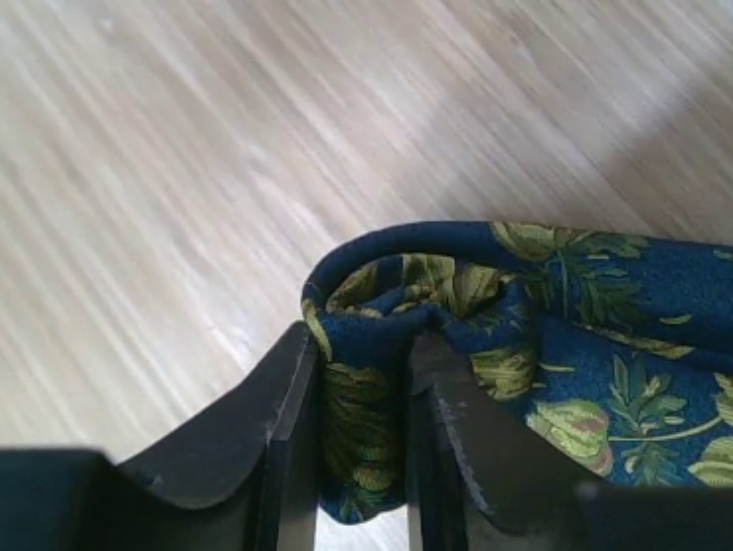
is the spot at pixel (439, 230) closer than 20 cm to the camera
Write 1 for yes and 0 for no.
1
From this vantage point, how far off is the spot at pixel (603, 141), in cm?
14.9 cm
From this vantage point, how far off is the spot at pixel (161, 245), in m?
0.236 m
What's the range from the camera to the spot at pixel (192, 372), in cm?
24.2 cm
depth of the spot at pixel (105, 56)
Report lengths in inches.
9.0 in
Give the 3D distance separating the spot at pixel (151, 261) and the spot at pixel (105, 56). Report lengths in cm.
6.3 cm
